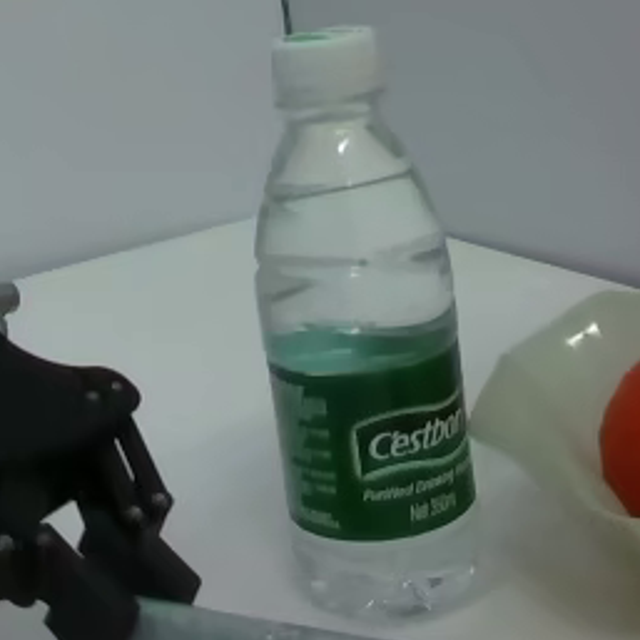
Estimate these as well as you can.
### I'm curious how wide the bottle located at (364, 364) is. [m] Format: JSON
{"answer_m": 0.058}

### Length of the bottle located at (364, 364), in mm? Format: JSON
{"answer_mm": 178}

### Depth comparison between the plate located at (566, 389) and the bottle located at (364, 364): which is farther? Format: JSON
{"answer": "plate"}

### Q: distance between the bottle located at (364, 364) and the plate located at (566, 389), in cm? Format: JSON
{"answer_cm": 11.0}

